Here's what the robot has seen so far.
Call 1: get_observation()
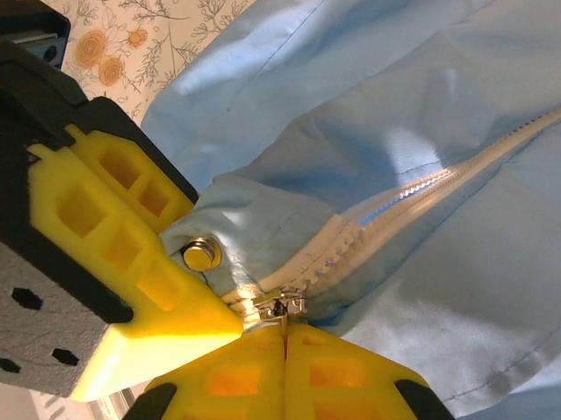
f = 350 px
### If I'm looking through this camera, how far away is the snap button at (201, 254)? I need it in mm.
84 mm

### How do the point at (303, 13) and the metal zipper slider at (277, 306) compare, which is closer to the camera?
The metal zipper slider at (277, 306)

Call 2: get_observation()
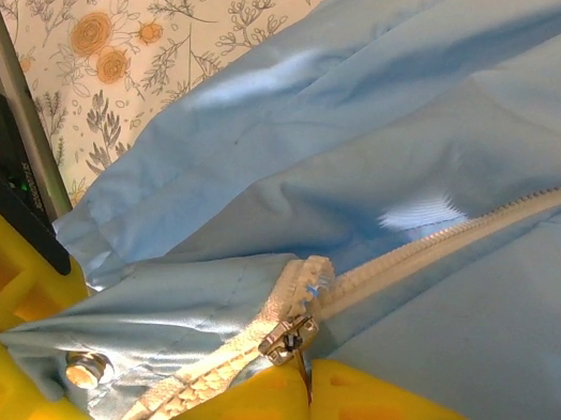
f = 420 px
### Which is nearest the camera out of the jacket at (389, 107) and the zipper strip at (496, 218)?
The zipper strip

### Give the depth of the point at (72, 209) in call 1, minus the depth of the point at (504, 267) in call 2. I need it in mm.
-95 mm

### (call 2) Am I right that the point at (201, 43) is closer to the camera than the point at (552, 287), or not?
Nope

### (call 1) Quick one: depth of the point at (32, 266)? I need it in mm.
59 mm

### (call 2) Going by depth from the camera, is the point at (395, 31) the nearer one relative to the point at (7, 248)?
Nope

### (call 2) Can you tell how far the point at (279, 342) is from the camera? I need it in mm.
90 mm

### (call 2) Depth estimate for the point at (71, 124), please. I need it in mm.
330 mm

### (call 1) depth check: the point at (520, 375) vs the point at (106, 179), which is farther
The point at (520, 375)

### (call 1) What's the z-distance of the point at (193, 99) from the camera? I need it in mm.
256 mm

